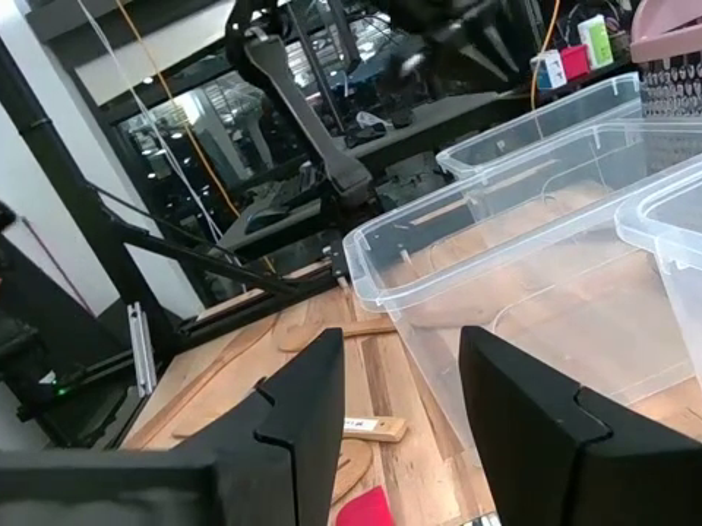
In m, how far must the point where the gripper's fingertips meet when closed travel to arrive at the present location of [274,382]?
0.041

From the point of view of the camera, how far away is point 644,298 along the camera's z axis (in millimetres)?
268

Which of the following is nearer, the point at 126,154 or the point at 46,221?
the point at 46,221

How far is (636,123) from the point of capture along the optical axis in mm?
359

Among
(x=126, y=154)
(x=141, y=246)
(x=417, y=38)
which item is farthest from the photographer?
(x=126, y=154)

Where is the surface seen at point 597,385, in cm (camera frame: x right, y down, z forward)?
(15.6, 7.7, 29.2)

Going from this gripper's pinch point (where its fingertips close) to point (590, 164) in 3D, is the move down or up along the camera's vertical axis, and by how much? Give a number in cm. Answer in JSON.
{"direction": "up", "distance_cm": 10.7}

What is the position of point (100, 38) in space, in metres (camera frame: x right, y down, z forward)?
(-1.840, -1.649, 3.498)

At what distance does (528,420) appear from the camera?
70mm

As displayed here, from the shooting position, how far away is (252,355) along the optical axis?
2.239ft

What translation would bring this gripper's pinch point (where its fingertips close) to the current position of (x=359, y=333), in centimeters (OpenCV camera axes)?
(-0.3, 6.9, 47.6)

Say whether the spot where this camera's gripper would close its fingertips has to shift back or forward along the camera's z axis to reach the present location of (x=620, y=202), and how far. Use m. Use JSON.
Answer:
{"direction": "forward", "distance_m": 0.127}

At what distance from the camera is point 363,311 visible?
645mm

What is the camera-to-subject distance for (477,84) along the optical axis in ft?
1.609

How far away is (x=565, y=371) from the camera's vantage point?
0.931 feet

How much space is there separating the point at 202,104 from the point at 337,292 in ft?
11.068

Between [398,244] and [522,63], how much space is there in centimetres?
23.6

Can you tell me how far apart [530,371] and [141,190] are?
13.344 feet

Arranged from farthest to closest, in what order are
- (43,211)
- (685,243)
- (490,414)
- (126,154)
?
(126,154)
(43,211)
(685,243)
(490,414)

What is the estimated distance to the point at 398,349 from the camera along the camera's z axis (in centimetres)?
50.6

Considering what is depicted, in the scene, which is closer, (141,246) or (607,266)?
(607,266)

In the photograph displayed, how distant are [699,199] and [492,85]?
0.969ft

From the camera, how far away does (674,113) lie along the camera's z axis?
1.090 ft

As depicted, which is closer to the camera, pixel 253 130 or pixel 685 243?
pixel 685 243

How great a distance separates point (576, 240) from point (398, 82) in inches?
11.60

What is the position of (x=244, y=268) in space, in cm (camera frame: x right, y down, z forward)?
(-17.5, 0.8, 79.2)

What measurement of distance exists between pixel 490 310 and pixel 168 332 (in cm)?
67.8
